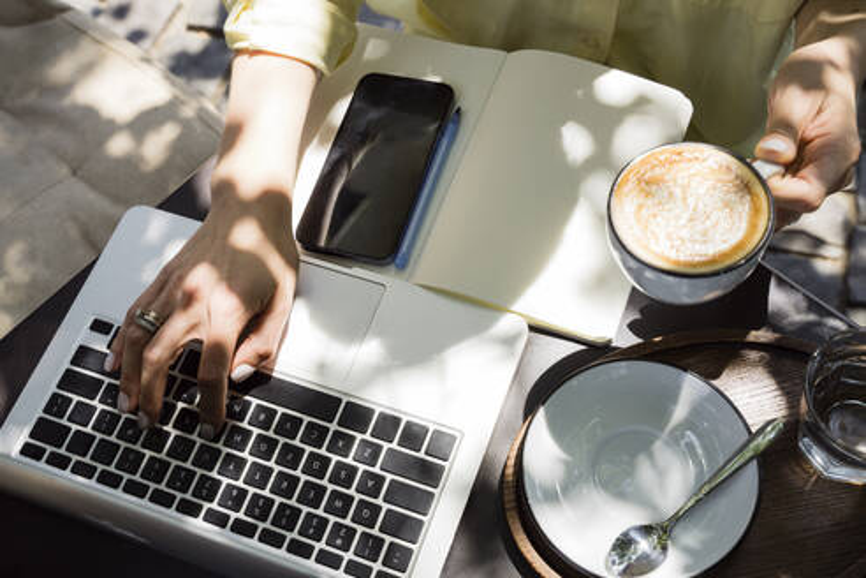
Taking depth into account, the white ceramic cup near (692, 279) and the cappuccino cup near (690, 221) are 0.042 m apart.
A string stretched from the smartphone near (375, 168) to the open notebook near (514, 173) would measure 0.102 m.
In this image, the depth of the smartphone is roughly 0.892 m.
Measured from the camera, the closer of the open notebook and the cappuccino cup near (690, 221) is the cappuccino cup.
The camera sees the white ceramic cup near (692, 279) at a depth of 0.735 m.
